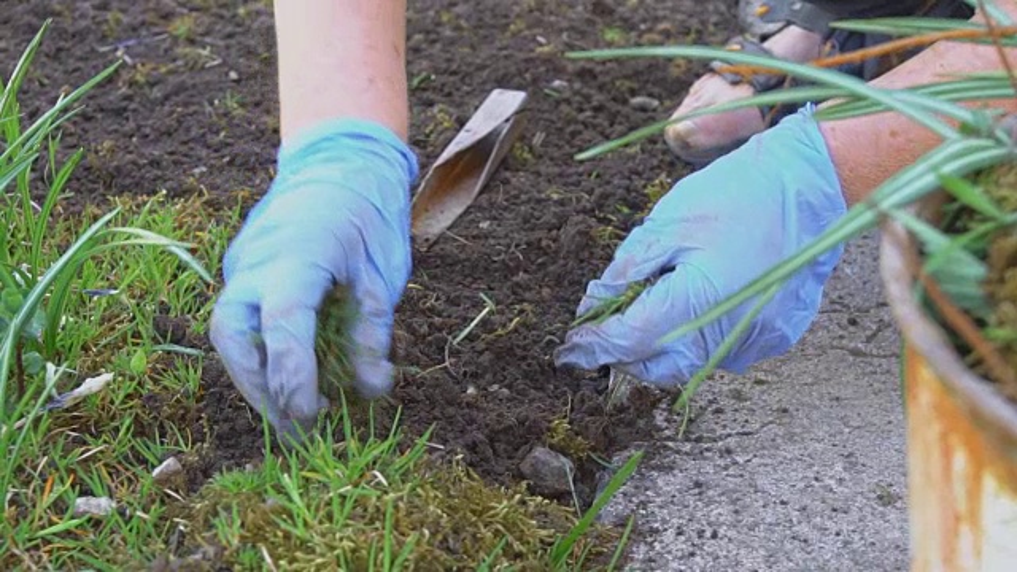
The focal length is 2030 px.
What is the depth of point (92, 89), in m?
1.61
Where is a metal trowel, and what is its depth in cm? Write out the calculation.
Position in the image: (466, 164)
Edges: (415, 240), (518, 91)
Span in the image = sqrt((518 - 415)^2 + (240 - 91)^2) = 181 px
Actual span ≈ 13.3 cm
Distance from the camera = focal length * actual span / span in the image = 2030 * 13.3 / 181 = 149.2 cm
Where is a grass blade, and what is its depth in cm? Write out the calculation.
Position in the image: (817, 75)
Edges: (569, 53), (973, 116)
Span in the image = sqrt((973 - 569)^2 + (116 - 53)^2) = 409 px
Actual span ≈ 17.8 cm
Distance from the camera = focal length * actual span / span in the image = 2030 * 17.8 / 409 = 88.3 cm
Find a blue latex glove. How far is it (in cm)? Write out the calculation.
Position in the image: (315, 256)
Edges: (264, 412), (369, 123)
Span in the image = sqrt((369 - 264)^2 + (412 - 123)^2) = 307 px
Actual span ≈ 17.1 cm
Distance from the camera = focal length * actual span / span in the image = 2030 * 17.1 / 307 = 113.1 cm
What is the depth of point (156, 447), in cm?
114.0
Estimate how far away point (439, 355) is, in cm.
126.7
